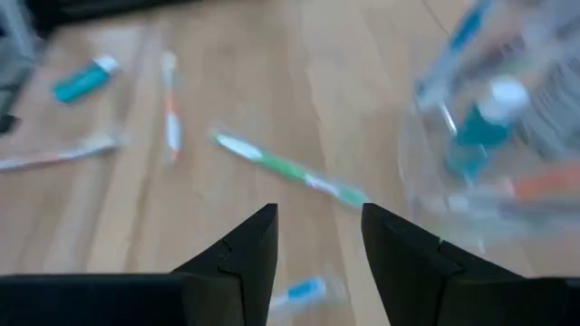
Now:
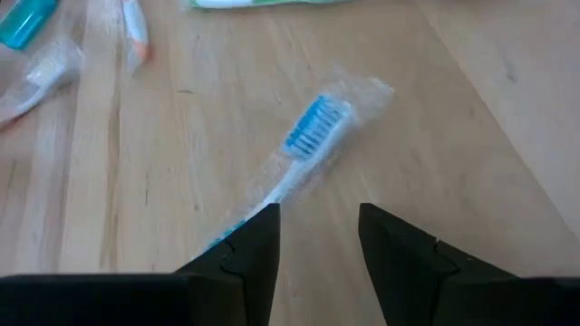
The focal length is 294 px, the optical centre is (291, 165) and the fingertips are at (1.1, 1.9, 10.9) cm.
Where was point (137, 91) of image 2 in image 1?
[163, 185]
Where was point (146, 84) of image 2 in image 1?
[173, 181]
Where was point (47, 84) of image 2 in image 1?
[92, 148]
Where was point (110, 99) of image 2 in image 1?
[143, 180]
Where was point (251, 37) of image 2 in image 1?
[246, 177]
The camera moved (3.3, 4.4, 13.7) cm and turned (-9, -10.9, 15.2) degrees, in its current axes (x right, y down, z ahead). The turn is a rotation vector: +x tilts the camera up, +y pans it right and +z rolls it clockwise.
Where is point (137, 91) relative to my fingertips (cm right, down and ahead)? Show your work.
Match in image 1: (163, 185)
Lens distortion: small
Corrected for the turn = (163, 185) rotated by (9, 10.9, -15.2) degrees = (228, 163)
Shift in x = 228 - 137 = 91 px
Pixels from centre = 228 - 291 = -63 px
Depth = (focal length × move right - pixels from centre × move ahead) / shift = (294 × 3.3 - (-63) × 13.7) / 91 = (970.2 - (-863.1)) / 91 = 1833.3 / 91 = 20.1 cm
Right of the camera ≈ -10.7 cm
Down from the camera ≈ -5.2 cm
Offset = (right, down, depth) - fingertips = (-10.7, -5.2, 20.1) - (1.1, 1.9, 10.9) = (-11.8, -7.1, 9.2) cm
Between the fingers? no
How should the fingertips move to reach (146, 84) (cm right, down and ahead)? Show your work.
Match in image 1: (173, 181)
Lens distortion: small
Corrected for the turn = (173, 181) rotated by (9, 10.9, -15.2) degrees = (236, 157)
Shift in x = 236 - 146 = 90 px
Pixels from centre = 236 - 291 = -55 px
Depth = (focal length × move right - pixels from centre × move ahead) / shift = (294 × 3.3 - (-55) × 13.7) / 90 = (970.2 - (-753.5)) / 90 = 1723.7 / 90 = 19.2 cm
Right of the camera = (x - centre x) × depth / focal length = (146 - 291) × 19.2 / 294 = -9.5 cm
Down from the camera = (y - centre y) × depth / focal length = (84 - 165) × 19.2 / 294 = -5.3 cm
Offset = (right, down, depth) - fingertips = (-9.5, -5.3, 19.2) - (1.1, 1.9, 10.9) = (-10.6, -7.2, 8.3) cm
Between the fingers? no
